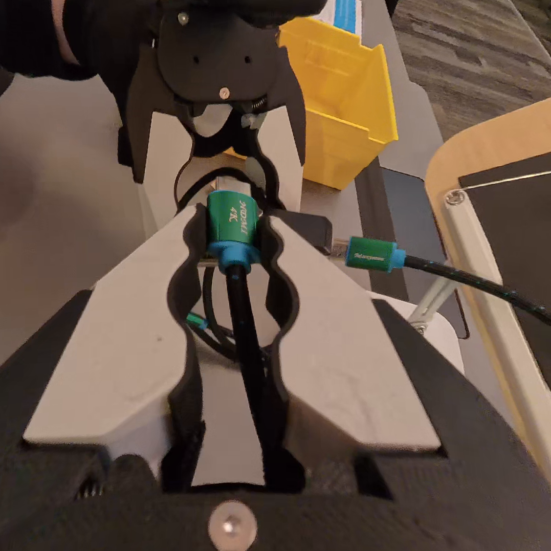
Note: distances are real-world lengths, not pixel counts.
**Question:** how far apart point (116, 284) and point (468, 397)
A rough figure will do. Reply in plain English.
**Answer:** Approximately 8 cm.

**Question:** How far away from the viewer does point (458, 129) sit? A rough figure will do. Reply in plain English.
**Answer:** The depth is 221 cm.

**Question:** Give the depth of point (116, 284) relative to the camera. A rough figure will do. Reply in plain English.
**Answer:** 9 cm from the camera.

